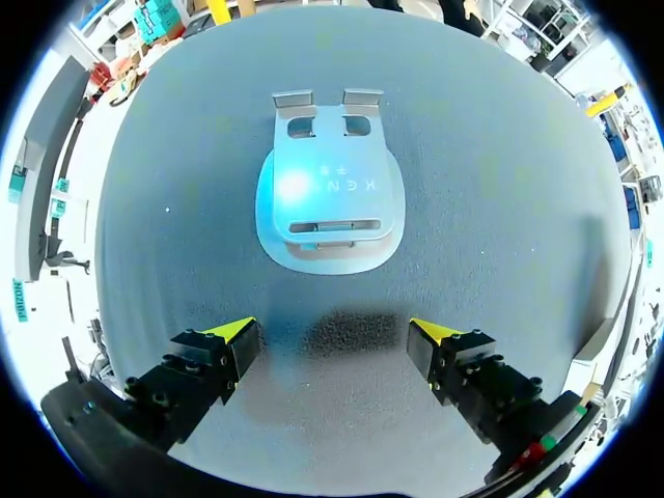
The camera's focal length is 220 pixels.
1. Along the viewing direction, how far away is point <364, 190>, in mm?
approx. 100 millimeters
2. farther from camera: point <405, 415> than point <231, 391>? Answer yes or no.
yes
3. What's the depth to point <315, 348>, in mm?
approx. 110 millimeters
